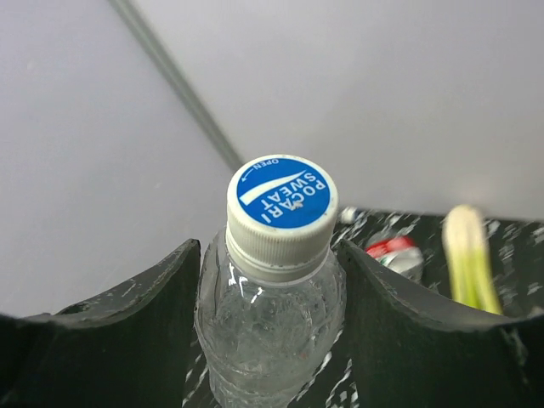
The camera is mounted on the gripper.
(1) Judging by the image, how wide do you think the white cap is (cm)? Round it.
Solution: 3
(2) Report the point-to-point distance between the white cap at [282, 197] and the bottle at [270, 299]. (in cm) Round it.
Solution: 4
